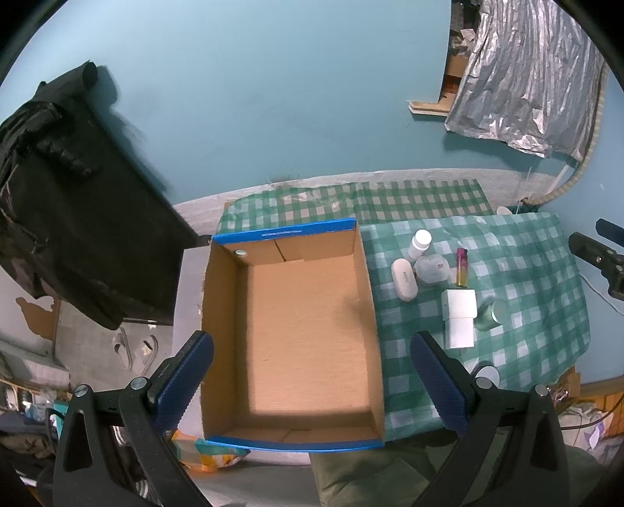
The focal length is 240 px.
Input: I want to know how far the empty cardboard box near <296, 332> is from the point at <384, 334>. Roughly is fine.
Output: The distance is about 14 cm.
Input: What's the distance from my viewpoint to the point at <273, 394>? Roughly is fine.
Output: Looks like 34 cm.
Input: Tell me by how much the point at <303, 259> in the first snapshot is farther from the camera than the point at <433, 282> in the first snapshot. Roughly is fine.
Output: Something like 6 cm.
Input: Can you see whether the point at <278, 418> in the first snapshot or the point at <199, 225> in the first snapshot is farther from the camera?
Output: The farther one is the point at <199, 225> in the first snapshot.
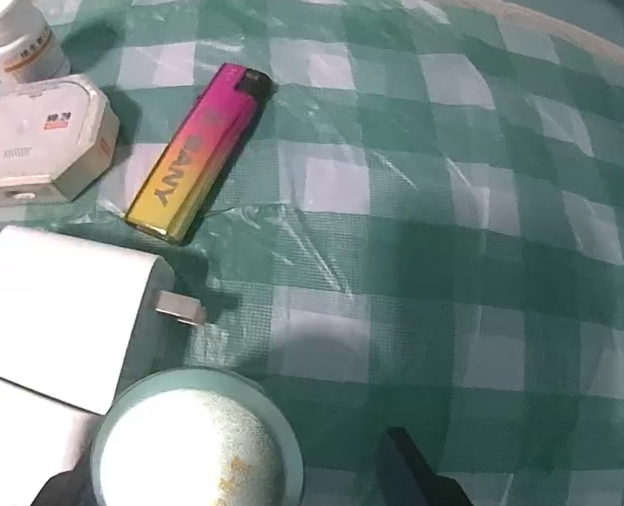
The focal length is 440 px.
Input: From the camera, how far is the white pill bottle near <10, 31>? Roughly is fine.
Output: 13 cm.
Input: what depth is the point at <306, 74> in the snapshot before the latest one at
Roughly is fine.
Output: Its depth is about 51 cm.
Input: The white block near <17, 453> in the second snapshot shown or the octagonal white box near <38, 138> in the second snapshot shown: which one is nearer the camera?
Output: It looks like the white block is nearer.
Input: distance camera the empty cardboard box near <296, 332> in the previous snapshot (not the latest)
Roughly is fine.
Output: That's 38 cm.
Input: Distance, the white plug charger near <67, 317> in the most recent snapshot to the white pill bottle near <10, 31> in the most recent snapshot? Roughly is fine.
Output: roughly 12 cm
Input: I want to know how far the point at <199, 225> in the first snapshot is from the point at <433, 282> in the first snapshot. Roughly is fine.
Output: Best guess: 108 cm.
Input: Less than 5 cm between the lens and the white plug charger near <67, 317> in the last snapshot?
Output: No
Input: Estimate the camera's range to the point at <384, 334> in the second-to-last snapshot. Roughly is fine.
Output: About 36 cm from the camera.
